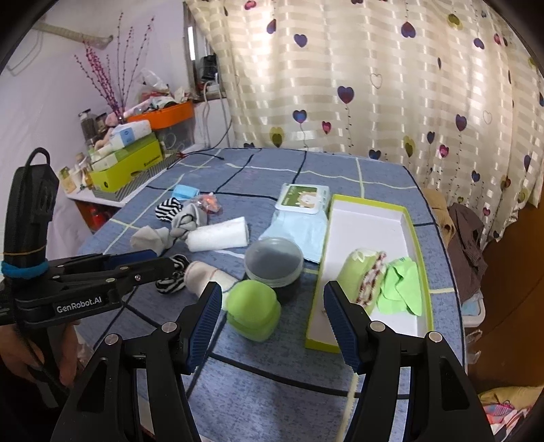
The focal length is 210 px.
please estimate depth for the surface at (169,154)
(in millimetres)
roughly 754 millimetres

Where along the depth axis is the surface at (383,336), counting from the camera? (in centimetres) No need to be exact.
roughly 7 centimetres

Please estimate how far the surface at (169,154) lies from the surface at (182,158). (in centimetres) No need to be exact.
roughly 9 centimetres

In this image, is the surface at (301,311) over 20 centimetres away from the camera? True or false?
true

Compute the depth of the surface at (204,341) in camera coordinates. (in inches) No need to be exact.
roughly 3 inches

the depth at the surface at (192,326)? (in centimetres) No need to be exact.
roughly 8 centimetres

